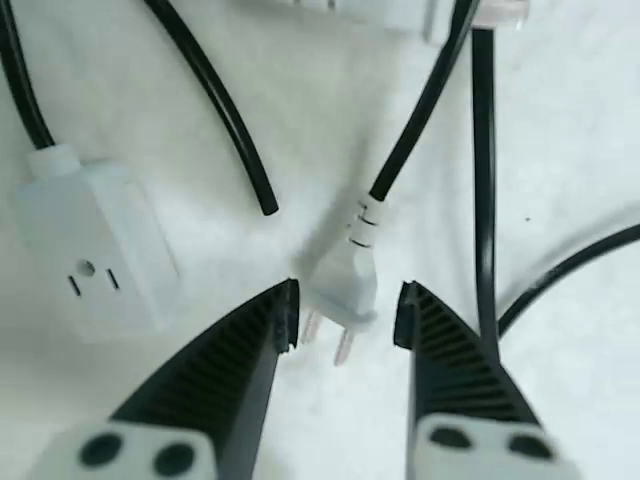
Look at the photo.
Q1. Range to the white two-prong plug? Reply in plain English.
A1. About 13.7 cm.

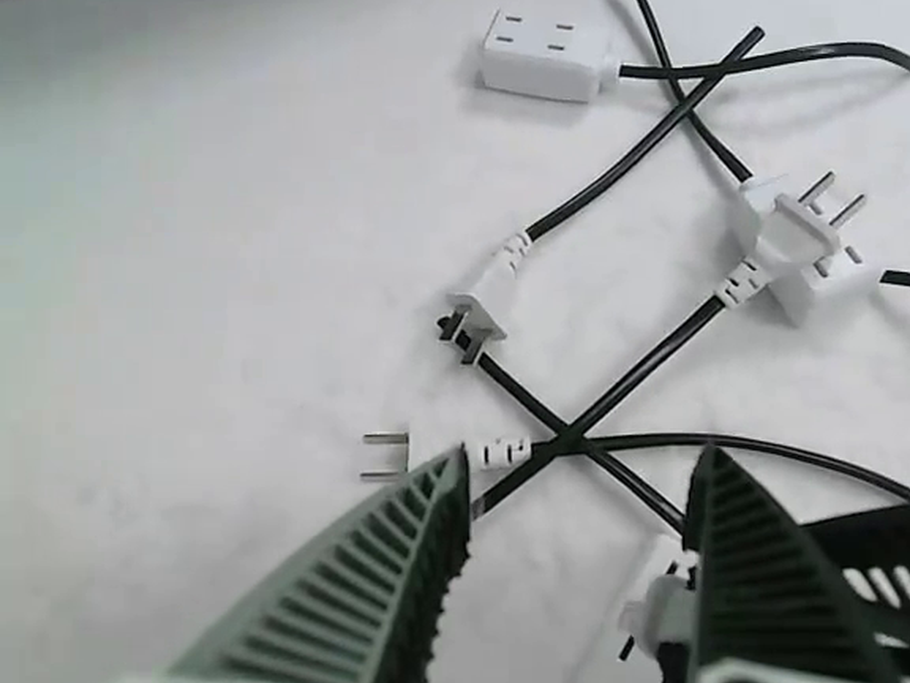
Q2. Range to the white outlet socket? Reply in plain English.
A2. About 29.2 cm.

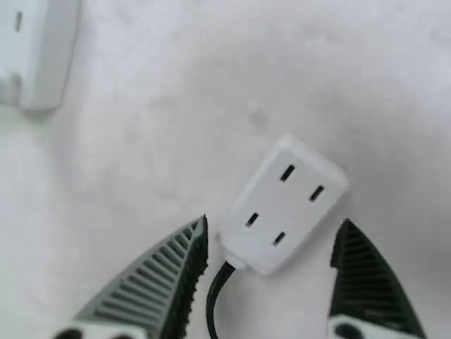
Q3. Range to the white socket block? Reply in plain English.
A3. About 13.3 cm.

